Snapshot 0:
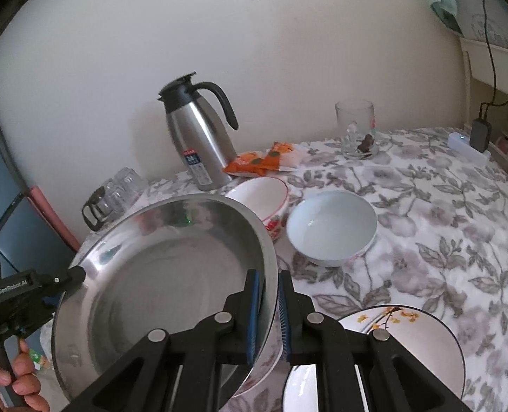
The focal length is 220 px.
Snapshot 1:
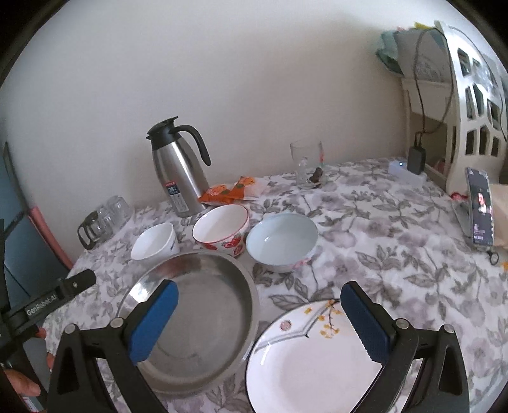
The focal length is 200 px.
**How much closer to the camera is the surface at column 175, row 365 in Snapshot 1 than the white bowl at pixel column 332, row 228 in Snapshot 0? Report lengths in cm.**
8.7 centimeters

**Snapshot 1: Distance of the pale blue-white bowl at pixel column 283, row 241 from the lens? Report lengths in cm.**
33.3 centimeters

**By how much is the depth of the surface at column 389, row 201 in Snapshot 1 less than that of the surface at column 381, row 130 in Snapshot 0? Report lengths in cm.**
12.4 centimeters

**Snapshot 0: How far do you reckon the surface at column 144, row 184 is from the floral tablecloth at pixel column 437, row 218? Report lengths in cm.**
80.1 centimeters

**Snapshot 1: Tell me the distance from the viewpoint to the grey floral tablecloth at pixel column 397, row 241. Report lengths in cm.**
27.9 centimeters

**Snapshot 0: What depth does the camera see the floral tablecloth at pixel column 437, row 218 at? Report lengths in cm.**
23.7 centimeters

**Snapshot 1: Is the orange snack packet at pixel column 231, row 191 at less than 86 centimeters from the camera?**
yes

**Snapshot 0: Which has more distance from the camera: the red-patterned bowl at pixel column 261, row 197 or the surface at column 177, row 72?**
the surface at column 177, row 72

